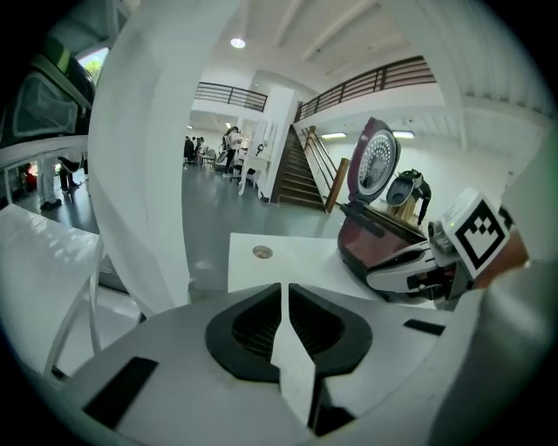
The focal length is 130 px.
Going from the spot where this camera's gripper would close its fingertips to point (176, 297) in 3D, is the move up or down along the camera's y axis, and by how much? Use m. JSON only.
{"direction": "down", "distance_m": 0.267}

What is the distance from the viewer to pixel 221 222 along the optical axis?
1.570 metres

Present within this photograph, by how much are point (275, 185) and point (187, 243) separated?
171.8 cm

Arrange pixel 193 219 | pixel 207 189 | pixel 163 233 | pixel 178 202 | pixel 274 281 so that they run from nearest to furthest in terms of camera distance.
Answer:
pixel 274 281 < pixel 163 233 < pixel 178 202 < pixel 193 219 < pixel 207 189

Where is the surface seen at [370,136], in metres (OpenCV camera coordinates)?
(0.247, -0.240, 0.293)

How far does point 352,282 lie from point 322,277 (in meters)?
0.101

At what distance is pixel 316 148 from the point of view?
3.528 m

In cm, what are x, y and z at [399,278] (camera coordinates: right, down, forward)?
(14.9, 7.3, 12.7)

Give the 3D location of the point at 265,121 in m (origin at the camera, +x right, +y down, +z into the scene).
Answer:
(-0.459, -2.641, 2.974)

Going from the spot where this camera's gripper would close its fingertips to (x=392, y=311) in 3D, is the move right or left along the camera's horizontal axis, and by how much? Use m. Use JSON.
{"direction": "right", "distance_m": 0.048}

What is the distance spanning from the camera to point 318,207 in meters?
3.039

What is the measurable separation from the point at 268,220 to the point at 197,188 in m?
1.647

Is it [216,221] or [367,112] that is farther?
[367,112]

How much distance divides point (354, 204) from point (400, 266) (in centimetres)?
29.1

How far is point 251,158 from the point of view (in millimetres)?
2224

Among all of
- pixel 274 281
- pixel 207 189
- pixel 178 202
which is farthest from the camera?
pixel 207 189

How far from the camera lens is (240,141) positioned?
3472 mm

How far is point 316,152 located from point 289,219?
2.813m

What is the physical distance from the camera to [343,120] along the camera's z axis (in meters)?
2.909

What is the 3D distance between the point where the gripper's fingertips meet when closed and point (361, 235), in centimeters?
29.0

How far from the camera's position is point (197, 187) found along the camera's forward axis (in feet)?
7.665

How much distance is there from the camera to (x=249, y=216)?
1897 mm

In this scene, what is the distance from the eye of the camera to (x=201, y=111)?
11.881ft

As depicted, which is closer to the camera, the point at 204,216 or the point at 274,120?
the point at 204,216

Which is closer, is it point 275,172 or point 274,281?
point 274,281

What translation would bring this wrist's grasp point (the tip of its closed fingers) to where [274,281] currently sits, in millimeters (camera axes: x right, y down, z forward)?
(-28, 87, 176)

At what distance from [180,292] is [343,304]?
0.694m
